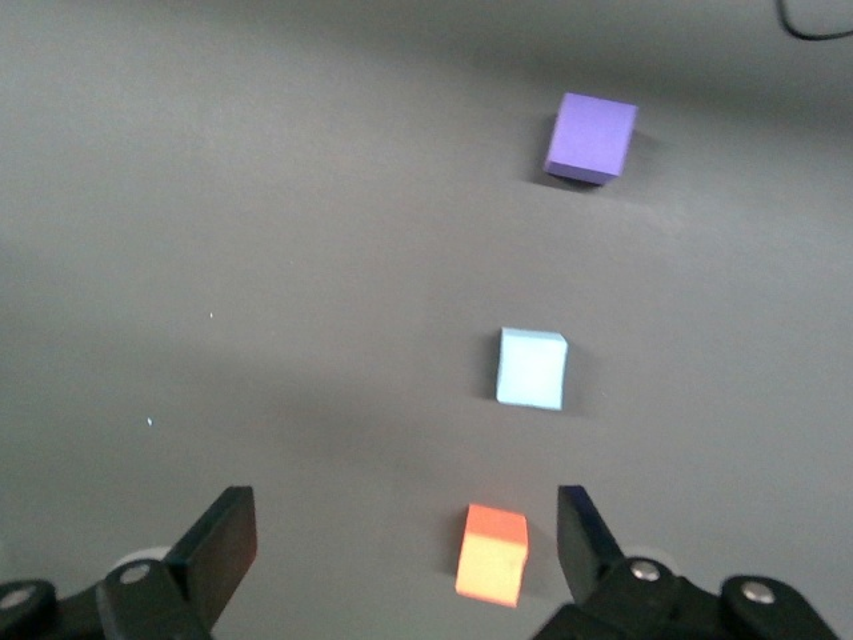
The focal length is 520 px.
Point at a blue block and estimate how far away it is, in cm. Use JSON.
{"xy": [531, 370], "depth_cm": 48.1}
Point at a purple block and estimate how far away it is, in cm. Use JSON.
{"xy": [591, 139], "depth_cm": 44.3}
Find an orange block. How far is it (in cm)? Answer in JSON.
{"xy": [493, 556], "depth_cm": 49.3}
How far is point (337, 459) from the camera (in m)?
0.567
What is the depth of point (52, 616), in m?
0.099
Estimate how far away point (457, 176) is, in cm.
51.7
